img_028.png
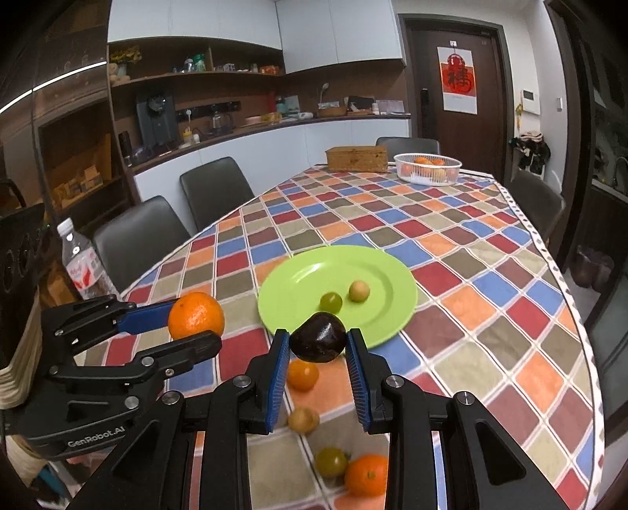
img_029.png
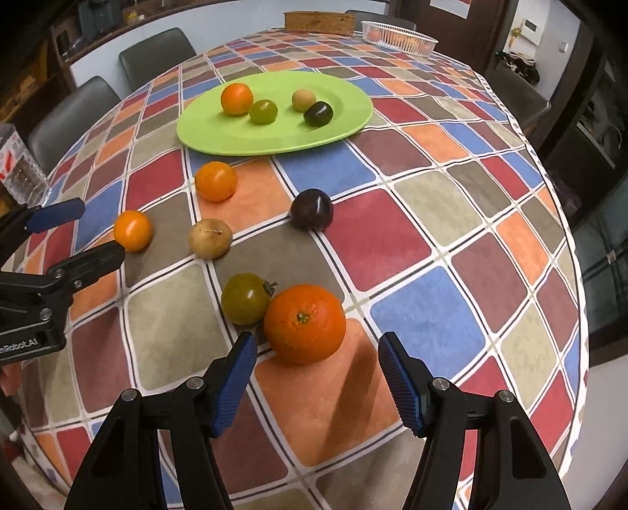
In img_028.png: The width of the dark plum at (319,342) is 0.029m.
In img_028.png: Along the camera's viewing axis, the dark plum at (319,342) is 0.112m out.
